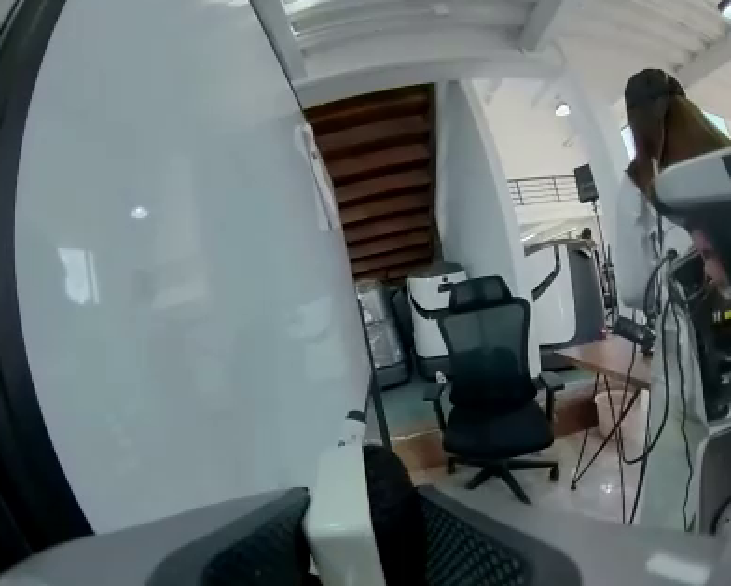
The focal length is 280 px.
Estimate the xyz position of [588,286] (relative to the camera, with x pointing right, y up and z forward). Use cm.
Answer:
(180.7, 11.3, 199.0)

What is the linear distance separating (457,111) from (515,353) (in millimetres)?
1991

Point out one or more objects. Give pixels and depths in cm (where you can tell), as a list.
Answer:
- whiteboard (178, 290)
- eraser (345, 572): 6.3 cm

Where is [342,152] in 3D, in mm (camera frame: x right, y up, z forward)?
(-199, 1276, 2468)

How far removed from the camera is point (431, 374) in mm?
2487

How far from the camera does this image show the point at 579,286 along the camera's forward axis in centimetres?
199.9

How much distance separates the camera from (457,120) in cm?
222.6

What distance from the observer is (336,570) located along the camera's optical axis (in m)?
0.063

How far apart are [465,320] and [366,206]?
6.083 feet

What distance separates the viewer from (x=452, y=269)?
2573 mm

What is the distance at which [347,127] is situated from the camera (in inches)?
92.74

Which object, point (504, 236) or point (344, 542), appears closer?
point (344, 542)

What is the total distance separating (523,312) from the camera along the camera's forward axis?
148.8cm

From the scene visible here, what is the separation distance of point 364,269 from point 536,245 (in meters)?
1.982

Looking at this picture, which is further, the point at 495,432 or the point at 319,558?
the point at 495,432

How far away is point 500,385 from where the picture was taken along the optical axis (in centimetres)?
146.5

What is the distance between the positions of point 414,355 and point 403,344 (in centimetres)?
17.1

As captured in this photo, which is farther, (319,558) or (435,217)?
(435,217)
